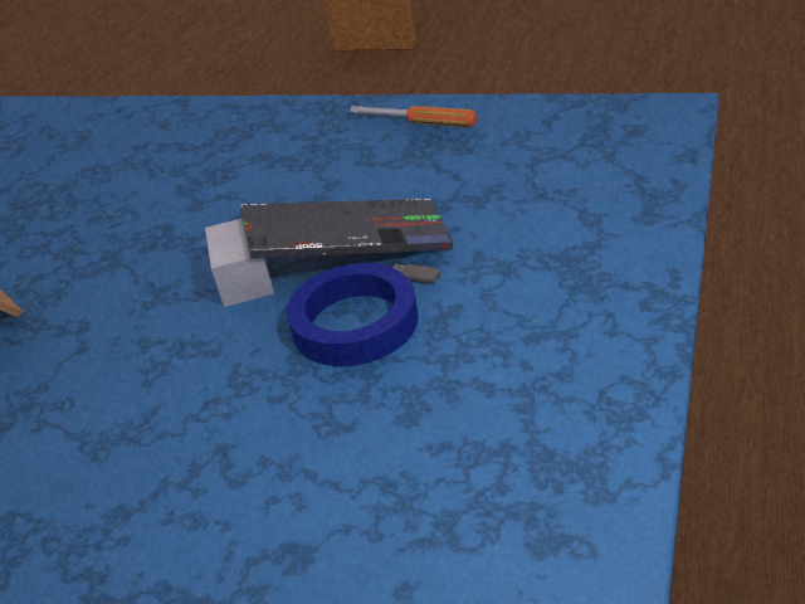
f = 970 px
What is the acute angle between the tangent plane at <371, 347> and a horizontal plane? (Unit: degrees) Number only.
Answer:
90
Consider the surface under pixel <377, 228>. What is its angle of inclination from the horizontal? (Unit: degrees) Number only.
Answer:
14
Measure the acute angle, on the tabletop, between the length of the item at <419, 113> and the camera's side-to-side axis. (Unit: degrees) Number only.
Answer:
25
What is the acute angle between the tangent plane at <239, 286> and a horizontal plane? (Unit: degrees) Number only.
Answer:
90
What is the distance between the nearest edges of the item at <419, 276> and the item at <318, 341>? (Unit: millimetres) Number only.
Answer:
12
